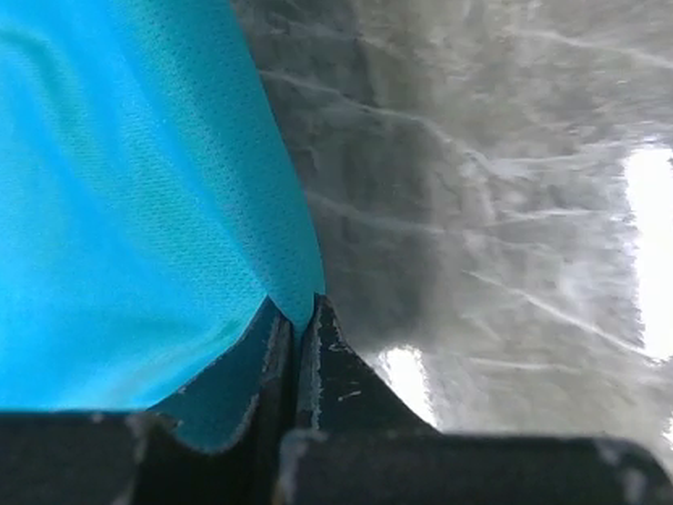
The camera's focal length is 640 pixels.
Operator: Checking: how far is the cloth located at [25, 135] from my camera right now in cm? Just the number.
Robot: 18.4
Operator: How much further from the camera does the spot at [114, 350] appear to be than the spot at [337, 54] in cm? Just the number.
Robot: 2.6
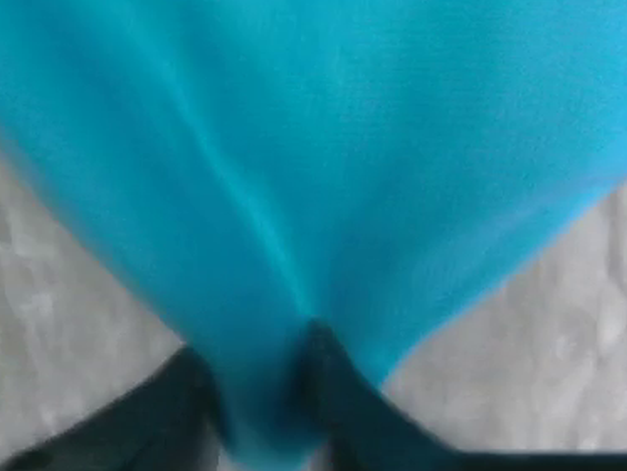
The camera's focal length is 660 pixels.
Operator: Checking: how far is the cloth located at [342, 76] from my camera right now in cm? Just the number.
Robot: 13.7
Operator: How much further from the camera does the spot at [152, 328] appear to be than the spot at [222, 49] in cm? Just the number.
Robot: 2.5
